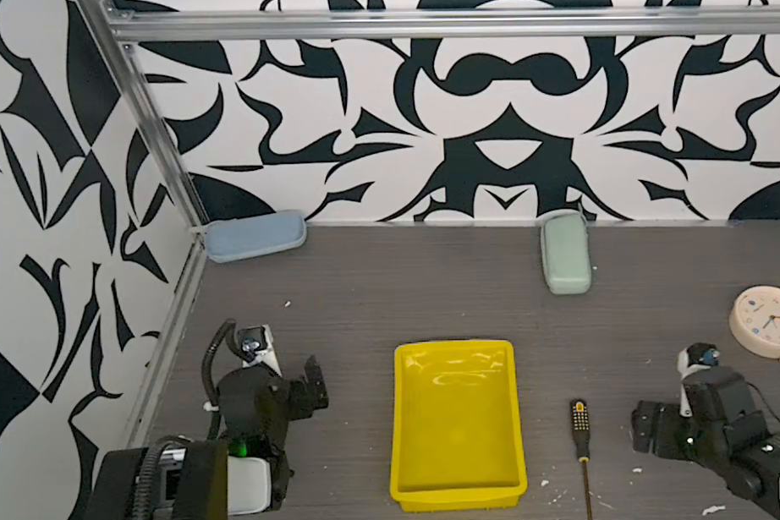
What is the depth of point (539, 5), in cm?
95.3
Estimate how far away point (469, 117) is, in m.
1.10
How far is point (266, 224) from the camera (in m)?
1.22
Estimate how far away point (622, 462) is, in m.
0.93
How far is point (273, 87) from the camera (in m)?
1.05
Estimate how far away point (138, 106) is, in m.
1.03
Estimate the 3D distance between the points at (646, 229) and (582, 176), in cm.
17.6
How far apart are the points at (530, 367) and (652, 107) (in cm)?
49.2
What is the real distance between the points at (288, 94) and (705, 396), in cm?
80.5
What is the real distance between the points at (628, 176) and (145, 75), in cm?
84.7
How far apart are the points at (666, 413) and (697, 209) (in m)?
0.60
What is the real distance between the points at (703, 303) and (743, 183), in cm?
27.5
